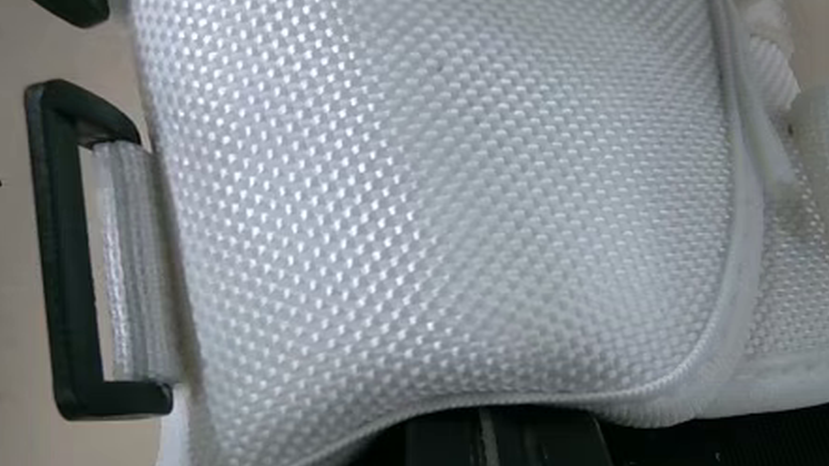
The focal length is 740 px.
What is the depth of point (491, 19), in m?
0.077
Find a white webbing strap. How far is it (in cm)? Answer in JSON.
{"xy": [141, 290], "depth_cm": 7.3}
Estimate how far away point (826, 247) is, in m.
0.098
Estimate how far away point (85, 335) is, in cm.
6.7
